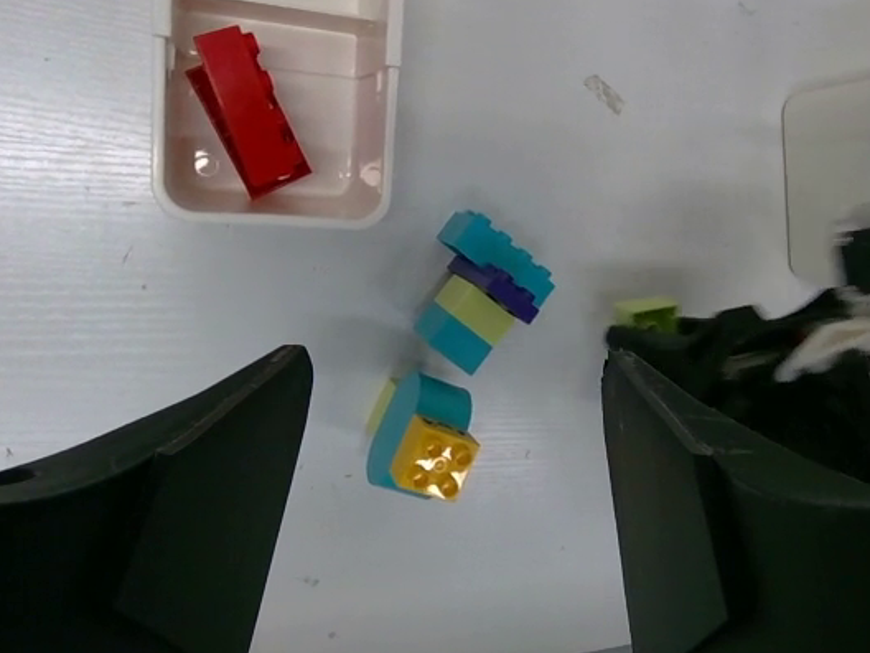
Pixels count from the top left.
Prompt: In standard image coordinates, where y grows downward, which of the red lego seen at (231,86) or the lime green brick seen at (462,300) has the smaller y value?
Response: The red lego.

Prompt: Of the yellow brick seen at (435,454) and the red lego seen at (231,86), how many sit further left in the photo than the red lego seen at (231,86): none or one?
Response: None.

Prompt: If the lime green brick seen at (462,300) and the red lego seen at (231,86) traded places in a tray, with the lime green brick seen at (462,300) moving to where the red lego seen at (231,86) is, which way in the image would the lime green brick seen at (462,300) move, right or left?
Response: Left.

